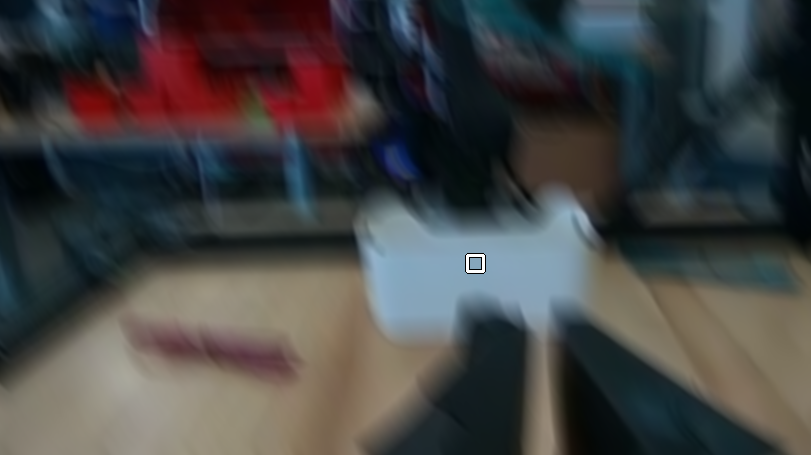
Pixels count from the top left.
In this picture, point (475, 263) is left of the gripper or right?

left

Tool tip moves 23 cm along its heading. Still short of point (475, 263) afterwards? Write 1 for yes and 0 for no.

1

